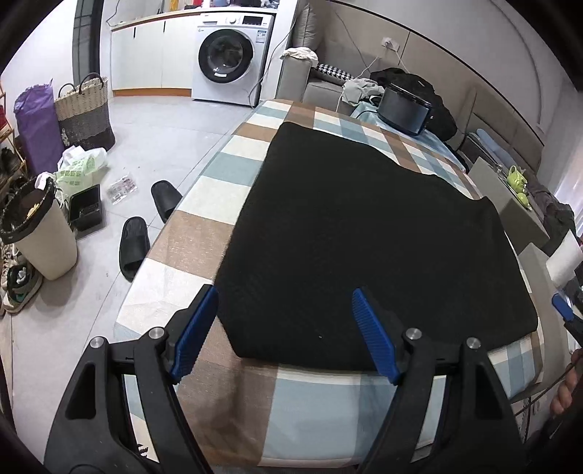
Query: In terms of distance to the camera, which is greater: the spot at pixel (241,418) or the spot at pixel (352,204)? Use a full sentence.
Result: From the camera's viewpoint, the farther of the spot at pixel (241,418) and the spot at pixel (352,204) is the spot at pixel (352,204).
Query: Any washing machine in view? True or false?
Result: true
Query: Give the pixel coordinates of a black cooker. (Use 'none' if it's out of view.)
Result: (401,106)
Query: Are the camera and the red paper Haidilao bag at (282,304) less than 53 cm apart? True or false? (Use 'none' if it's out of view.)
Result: none
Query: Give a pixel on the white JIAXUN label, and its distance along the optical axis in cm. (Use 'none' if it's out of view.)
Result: none
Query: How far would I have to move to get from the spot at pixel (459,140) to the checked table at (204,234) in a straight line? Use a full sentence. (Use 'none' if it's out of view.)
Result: The straight-line distance between the spot at pixel (459,140) and the checked table at (204,234) is 321.7 cm.
